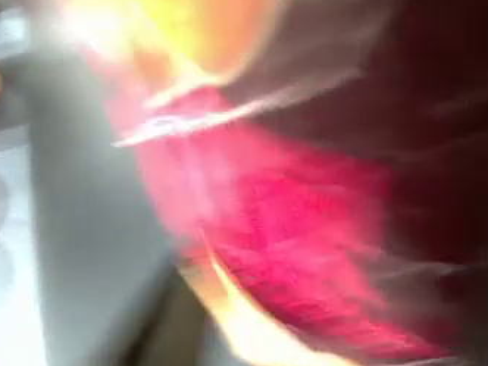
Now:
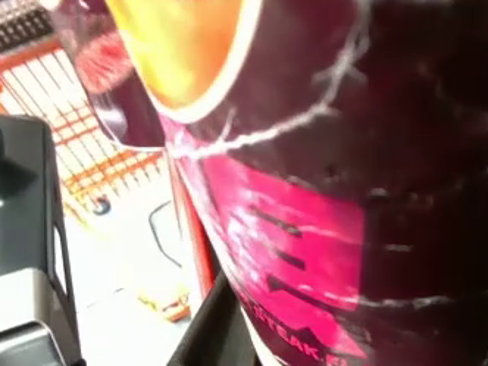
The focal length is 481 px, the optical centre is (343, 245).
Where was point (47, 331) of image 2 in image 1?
out of view
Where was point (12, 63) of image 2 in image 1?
out of view
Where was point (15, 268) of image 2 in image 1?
out of view
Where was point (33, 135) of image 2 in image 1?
out of view
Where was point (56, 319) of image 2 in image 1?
out of view
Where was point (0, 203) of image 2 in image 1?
out of view
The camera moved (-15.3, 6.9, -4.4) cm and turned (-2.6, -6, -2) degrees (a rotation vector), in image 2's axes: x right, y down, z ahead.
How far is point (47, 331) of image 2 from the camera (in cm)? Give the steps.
Same point in image 1: out of view, so can't triangulate
Estimated depth ≈ 34.3 cm
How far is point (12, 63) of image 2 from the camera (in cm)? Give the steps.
Same point in image 1: out of view, so can't triangulate
Estimated depth ≈ 59.5 cm
